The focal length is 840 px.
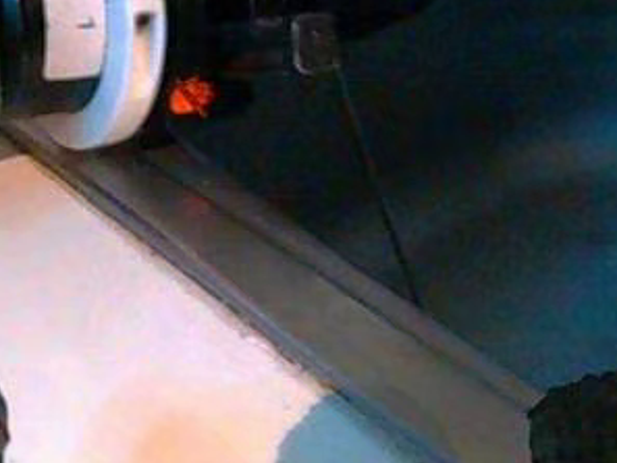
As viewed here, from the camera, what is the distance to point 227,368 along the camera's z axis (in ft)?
0.529

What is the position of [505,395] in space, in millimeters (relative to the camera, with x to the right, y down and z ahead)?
(35, 29, 150)

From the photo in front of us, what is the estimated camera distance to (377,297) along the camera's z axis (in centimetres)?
17.4

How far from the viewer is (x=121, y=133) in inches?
7.77

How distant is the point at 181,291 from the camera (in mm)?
179

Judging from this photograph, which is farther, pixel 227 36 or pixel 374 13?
pixel 374 13

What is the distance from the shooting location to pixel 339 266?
0.598 feet

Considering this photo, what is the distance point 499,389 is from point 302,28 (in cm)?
9.8

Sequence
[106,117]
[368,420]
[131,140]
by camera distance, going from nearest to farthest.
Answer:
[368,420], [106,117], [131,140]

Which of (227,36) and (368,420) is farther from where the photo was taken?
(227,36)

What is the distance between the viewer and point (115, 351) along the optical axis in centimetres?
16.6

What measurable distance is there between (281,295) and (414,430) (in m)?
0.043

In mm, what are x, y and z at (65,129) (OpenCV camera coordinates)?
(-61, -26, 207)

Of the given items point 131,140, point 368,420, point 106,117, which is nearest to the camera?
point 368,420

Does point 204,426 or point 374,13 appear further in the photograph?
point 374,13

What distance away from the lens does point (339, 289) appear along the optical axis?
0.175 meters

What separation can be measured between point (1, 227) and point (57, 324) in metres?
0.043

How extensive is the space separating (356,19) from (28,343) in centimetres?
12.0

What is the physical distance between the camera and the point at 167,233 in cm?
19.3

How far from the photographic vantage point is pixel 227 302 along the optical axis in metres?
0.175

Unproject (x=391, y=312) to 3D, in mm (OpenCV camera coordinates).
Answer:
(17, 17, 171)

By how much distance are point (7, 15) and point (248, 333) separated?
8.2 cm

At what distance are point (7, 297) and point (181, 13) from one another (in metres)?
0.074
